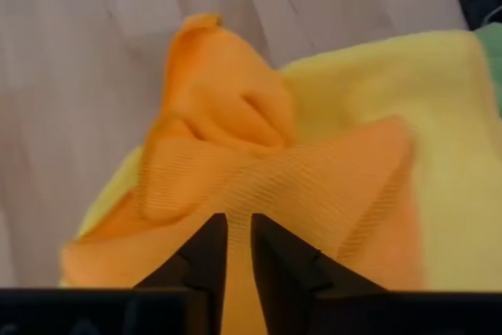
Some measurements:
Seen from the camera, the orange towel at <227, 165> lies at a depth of 5 in.
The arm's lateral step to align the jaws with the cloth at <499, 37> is 6 in right.
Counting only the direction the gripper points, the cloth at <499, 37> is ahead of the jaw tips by 4 in.
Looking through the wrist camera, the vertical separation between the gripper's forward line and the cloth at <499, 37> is 3 in up.
